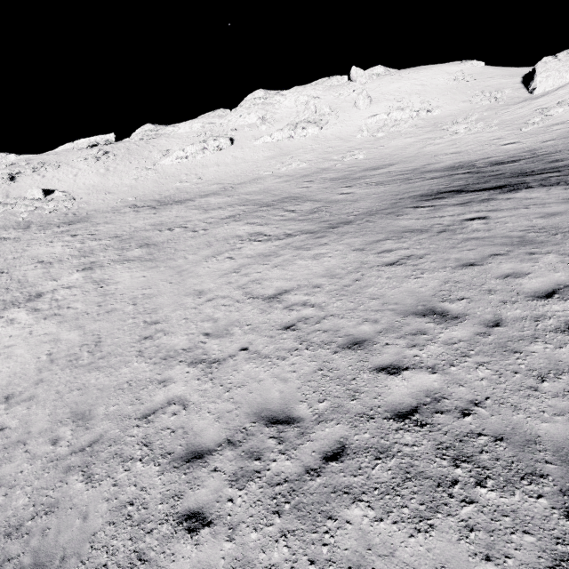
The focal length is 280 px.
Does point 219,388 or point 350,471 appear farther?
point 219,388

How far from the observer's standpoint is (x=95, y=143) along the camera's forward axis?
2101 inches

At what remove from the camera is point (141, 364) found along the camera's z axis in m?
9.15

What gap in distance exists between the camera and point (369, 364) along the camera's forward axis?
596cm

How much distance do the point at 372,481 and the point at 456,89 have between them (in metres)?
59.2

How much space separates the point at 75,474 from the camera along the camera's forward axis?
20.1 feet

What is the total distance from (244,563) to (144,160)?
5571 centimetres

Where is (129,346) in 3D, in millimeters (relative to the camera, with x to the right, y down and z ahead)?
(-5670, 2258, 10398)

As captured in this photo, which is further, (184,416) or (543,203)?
(543,203)

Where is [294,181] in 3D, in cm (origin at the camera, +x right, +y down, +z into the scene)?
(117, -1179, 3266)

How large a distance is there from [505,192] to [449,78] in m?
50.2

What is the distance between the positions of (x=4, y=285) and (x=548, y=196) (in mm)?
30645

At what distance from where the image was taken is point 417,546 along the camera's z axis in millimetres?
3223

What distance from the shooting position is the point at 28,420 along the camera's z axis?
27.3ft

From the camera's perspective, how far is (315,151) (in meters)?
42.4

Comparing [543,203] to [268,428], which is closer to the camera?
[268,428]

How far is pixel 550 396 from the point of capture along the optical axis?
4230 millimetres

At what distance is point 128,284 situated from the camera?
52.1 feet

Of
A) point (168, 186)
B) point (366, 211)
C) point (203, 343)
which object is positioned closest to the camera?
point (203, 343)

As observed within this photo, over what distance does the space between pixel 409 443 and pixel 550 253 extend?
21.9 ft

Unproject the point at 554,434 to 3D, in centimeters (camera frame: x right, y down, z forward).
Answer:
(359, 199, 379)

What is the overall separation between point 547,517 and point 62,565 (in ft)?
22.3

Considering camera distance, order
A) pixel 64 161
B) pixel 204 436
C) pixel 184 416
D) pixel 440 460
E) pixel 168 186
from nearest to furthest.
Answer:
pixel 440 460 → pixel 204 436 → pixel 184 416 → pixel 168 186 → pixel 64 161
